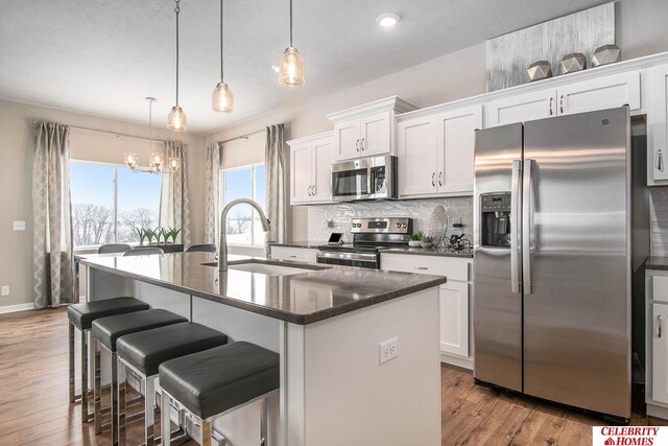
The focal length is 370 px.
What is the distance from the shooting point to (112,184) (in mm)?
5945

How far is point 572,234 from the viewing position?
7.27ft

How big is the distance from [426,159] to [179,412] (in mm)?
2744

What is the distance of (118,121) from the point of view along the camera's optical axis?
589cm

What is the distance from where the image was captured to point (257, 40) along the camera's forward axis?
3342 millimetres

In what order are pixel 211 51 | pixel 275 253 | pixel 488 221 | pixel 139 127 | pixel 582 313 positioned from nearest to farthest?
1. pixel 582 313
2. pixel 488 221
3. pixel 211 51
4. pixel 275 253
5. pixel 139 127

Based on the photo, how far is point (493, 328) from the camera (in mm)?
2551

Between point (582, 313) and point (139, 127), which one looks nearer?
point (582, 313)

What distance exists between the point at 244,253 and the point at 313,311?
528 cm

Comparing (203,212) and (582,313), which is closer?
(582,313)

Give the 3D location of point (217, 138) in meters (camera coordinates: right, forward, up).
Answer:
(-2.11, 6.71, 1.54)

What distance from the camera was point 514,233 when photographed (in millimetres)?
2379

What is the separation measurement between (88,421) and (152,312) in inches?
32.8

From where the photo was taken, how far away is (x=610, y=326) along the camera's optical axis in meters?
2.11

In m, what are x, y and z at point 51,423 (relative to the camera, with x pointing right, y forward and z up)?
(-1.69, 2.21, -1.20)

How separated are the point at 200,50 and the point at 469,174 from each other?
276 cm

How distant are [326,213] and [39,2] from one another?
10.9 feet

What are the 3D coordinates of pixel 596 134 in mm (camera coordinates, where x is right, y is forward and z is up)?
(1536, 2162, 519)

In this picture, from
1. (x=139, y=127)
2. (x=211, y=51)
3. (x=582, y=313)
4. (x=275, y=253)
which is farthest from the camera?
(x=139, y=127)

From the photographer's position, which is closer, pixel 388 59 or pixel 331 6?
pixel 331 6

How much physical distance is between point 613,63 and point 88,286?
399 centimetres

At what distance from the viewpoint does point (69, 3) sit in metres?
2.77

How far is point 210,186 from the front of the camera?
21.5ft
